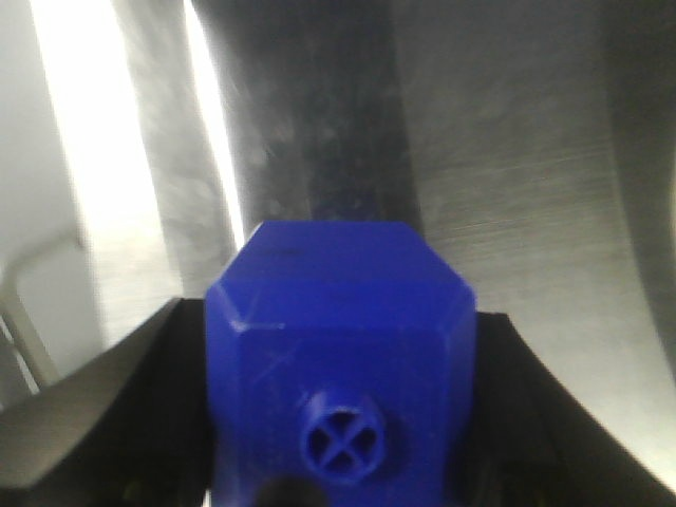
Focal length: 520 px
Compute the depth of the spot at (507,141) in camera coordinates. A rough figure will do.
22 cm
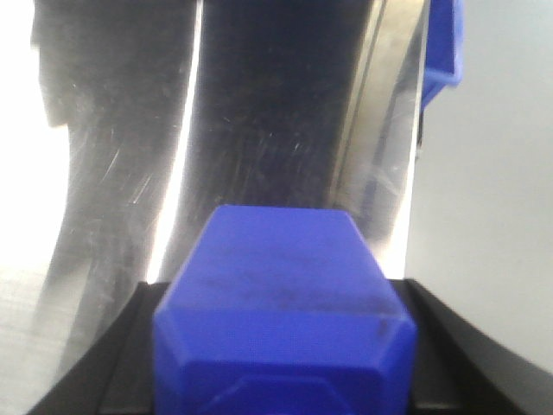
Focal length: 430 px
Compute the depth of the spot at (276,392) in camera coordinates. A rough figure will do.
7 cm
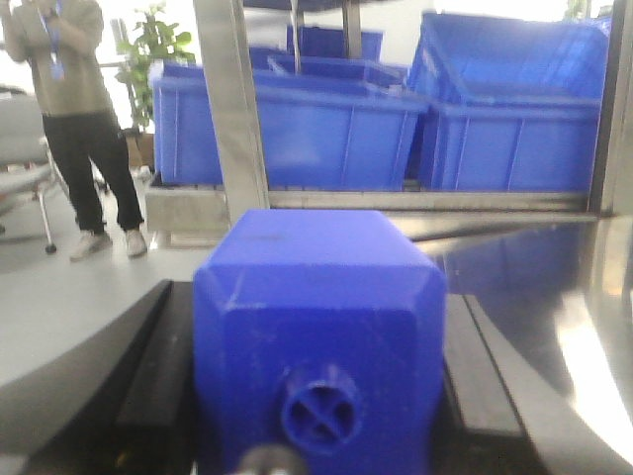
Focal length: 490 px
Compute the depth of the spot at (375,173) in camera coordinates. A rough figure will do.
88 cm
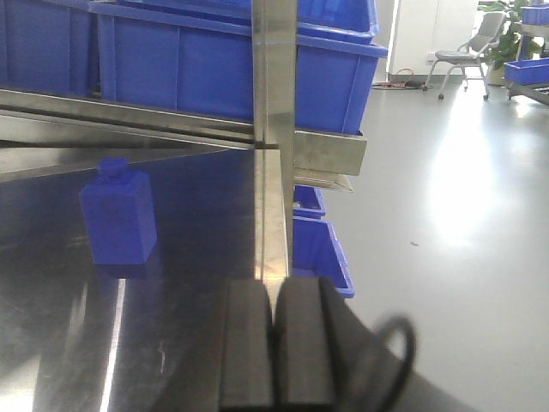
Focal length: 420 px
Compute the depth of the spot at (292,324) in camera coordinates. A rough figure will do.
9 cm
